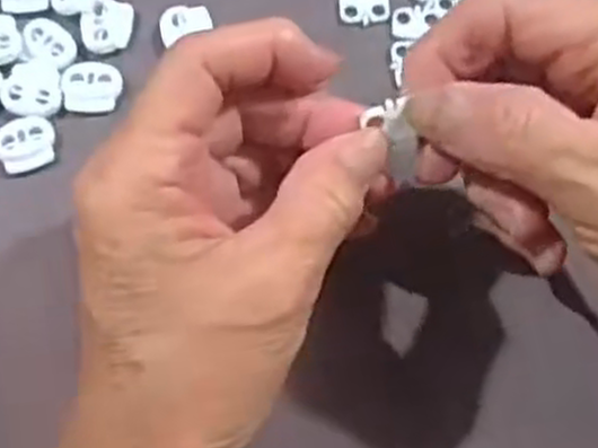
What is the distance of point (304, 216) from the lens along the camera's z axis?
22.3 cm

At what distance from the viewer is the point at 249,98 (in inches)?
9.64

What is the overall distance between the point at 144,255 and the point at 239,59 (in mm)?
57

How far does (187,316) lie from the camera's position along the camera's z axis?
0.214m

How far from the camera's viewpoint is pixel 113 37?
0.318m

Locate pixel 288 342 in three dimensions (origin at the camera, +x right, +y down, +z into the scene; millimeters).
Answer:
(-3, 29, 219)

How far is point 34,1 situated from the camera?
32.1 centimetres

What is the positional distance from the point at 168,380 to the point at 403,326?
0.113 meters

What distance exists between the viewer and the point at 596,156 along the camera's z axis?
0.714ft

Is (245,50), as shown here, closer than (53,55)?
Yes

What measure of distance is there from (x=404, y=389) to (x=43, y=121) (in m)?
0.160

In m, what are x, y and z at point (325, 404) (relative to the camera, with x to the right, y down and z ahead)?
(0.009, 0.063, 0.310)

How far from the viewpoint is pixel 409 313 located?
303mm

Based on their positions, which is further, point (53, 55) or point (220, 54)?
point (53, 55)

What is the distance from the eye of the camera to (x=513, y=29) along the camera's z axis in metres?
0.232

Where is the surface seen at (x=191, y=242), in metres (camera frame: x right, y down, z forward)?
(-0.027, 0.004, 0.218)

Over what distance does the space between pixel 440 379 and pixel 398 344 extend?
0.91 inches

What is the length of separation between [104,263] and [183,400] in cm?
3.9

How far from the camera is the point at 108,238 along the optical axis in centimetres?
21.4

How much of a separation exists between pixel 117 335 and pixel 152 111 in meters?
0.057
